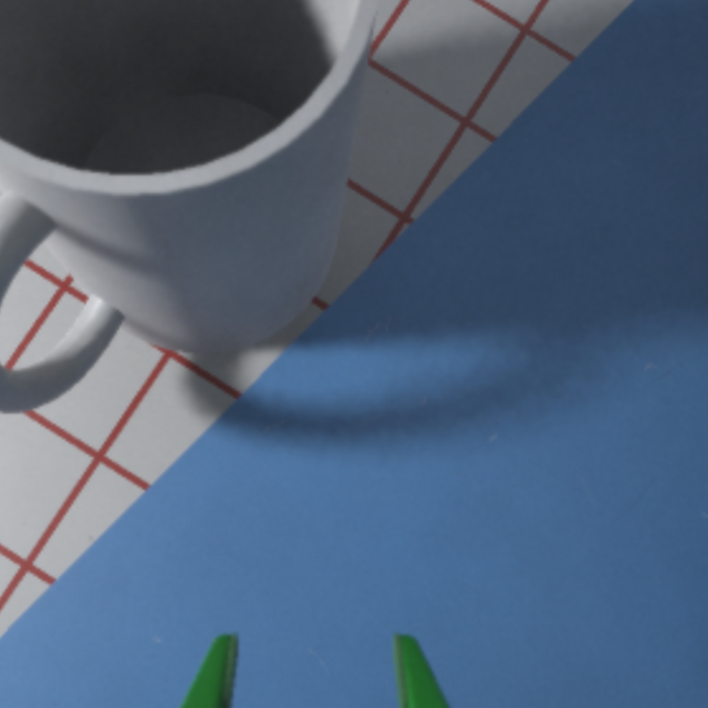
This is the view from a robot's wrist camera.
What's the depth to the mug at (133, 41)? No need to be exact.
212 millimetres

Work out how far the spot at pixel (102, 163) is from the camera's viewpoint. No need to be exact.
234 millimetres

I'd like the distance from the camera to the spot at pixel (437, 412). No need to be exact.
228 millimetres

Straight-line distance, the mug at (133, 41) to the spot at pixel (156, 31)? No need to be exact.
7 millimetres

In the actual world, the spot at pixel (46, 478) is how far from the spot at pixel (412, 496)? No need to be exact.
104 millimetres

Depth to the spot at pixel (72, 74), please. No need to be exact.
205 millimetres

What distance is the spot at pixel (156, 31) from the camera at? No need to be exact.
211 millimetres

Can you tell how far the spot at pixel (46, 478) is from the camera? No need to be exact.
216 millimetres

